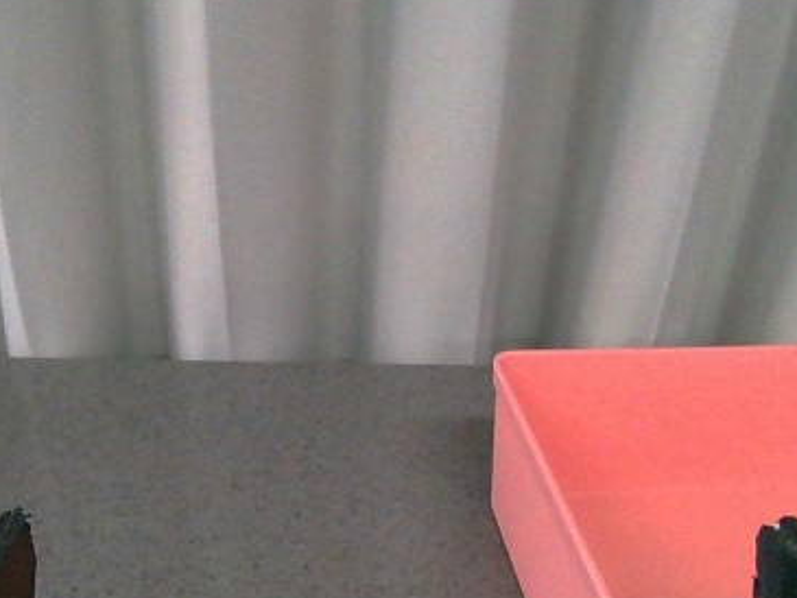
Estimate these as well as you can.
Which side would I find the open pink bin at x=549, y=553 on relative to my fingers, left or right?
right

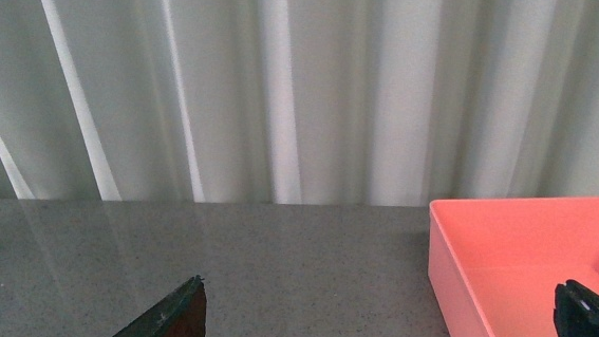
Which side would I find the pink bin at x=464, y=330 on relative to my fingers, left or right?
right

